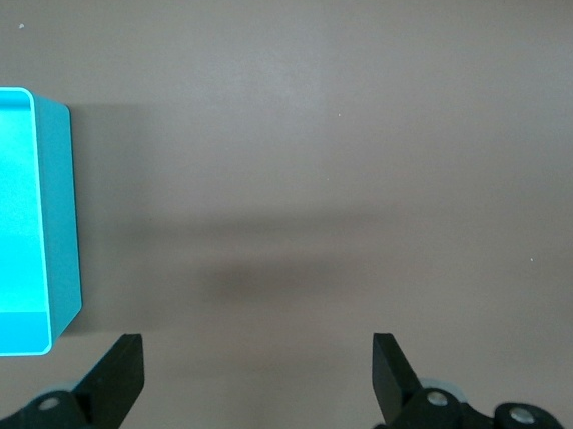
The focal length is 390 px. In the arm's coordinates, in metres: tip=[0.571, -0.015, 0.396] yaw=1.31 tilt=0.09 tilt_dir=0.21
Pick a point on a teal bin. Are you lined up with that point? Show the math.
Teal bin: at (58, 209)
Where the gripper would land: (265, 192)
Gap right in the picture ≈ -0.261 m
Gap up in the picture ≈ -0.007 m
Picture right, in the arm's axes = (cos(yaw), sin(yaw)) = (cos(1.31), sin(1.31)) = (0.258, 0.966)
Picture up, in the arm's axes = (-sin(yaw), cos(yaw)) = (-0.966, 0.258)
Move = gap right · picture right + gap up · picture up = -0.261 · (0.258, 0.966) + (-0.007) · (-0.966, 0.258) = (-0.061, -0.254) m
Goal = tip + move = (0.571, -0.015) + (-0.061, -0.254) = (0.510, -0.269) m
Distance to move = √((-0.061)² + (-0.254)²) = 0.261 m
Lined up (within 0.02 m)? 0.261 ≥ 0.02, so no
